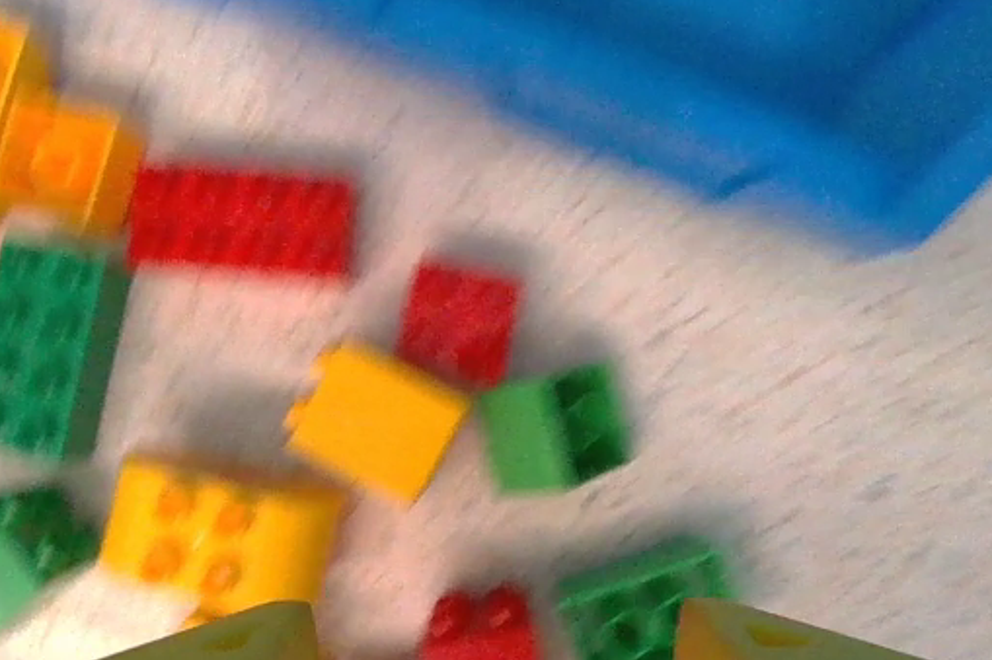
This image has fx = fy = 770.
Which way should the wrist shift in the image, left or right, to go from hovering above the green brick seen at (59,298) to hovering above the yellow brick seen at (375,425)?
Answer:
right
In a mirrored, selfie-style preview of this shot, which way from the green brick seen at (59,298) is the yellow brick seen at (375,425): left or right?
Answer:
left
